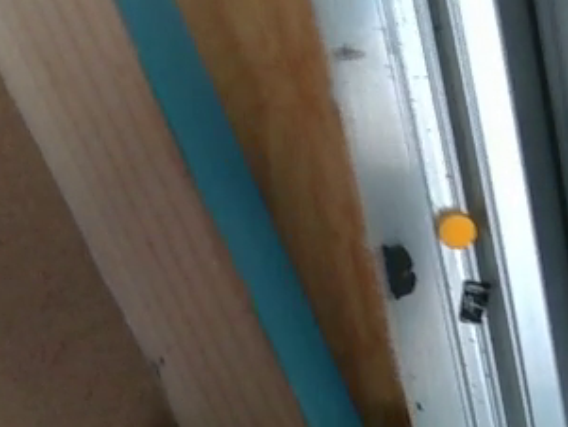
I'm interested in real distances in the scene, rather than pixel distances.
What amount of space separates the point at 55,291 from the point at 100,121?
0.03 metres

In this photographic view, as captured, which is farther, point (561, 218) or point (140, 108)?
point (561, 218)

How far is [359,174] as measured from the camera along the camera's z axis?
9.7cm

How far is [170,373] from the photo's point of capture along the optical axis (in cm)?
8.7

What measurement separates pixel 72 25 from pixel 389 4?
0.04 metres

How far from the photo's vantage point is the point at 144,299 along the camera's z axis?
86 mm

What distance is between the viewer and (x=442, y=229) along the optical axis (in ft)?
0.33

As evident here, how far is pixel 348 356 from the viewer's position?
0.10 m

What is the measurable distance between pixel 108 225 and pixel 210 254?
0.01m

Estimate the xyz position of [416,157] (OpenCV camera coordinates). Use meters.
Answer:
(0.017, -0.007, 0.097)

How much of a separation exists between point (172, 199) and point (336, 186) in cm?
2.2

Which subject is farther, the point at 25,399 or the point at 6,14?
the point at 25,399

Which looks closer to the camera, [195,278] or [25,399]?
[195,278]

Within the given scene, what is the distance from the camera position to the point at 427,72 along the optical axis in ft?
0.31

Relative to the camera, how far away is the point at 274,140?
0.302ft

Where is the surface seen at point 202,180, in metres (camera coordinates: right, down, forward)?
(-0.009, -0.004, 0.082)

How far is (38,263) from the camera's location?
99 mm

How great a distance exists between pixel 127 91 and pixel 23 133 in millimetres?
22

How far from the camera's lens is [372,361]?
0.10 metres

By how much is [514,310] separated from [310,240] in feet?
0.10

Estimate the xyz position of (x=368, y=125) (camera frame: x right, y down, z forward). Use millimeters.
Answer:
(11, -11, 96)
